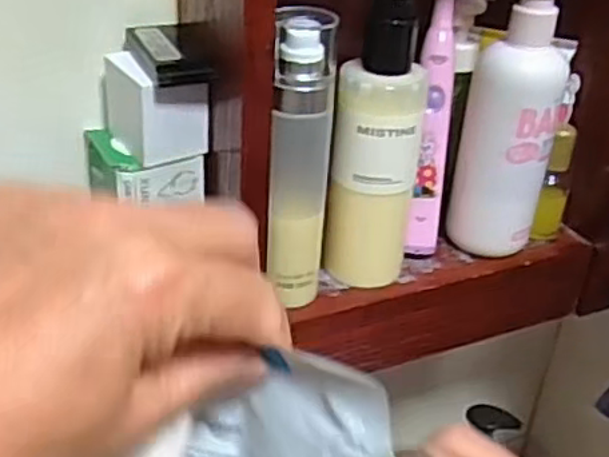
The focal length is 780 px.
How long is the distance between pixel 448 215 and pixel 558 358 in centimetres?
36.4

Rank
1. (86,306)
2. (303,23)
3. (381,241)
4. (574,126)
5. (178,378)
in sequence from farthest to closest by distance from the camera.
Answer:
(574,126), (381,241), (303,23), (178,378), (86,306)

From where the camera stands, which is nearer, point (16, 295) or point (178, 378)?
point (16, 295)

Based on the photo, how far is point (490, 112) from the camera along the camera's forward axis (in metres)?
0.490

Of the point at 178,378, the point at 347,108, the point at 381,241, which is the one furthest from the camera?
the point at 381,241

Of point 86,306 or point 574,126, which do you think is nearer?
point 86,306

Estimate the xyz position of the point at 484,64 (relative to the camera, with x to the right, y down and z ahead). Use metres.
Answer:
(0.110, -0.101, 0.488)

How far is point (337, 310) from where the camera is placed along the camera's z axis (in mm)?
476

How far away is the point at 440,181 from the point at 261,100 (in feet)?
0.533

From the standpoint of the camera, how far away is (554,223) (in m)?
0.556

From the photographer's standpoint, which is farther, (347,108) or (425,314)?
(425,314)

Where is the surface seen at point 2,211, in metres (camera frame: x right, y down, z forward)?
(-0.088, -0.005, 0.224)

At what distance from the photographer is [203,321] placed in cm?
21.8

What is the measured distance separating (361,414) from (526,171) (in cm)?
29.1

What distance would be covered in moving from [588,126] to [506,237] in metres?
0.096

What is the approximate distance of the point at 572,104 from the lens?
54.8 cm

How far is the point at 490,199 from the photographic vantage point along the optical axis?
1.665 feet

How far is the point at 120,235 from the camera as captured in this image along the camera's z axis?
20.8cm

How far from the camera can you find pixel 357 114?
439 millimetres

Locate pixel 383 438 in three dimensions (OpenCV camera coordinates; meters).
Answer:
(0.025, 0.067, 0.249)

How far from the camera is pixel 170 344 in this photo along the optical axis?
0.210 m

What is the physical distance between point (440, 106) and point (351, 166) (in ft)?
0.272
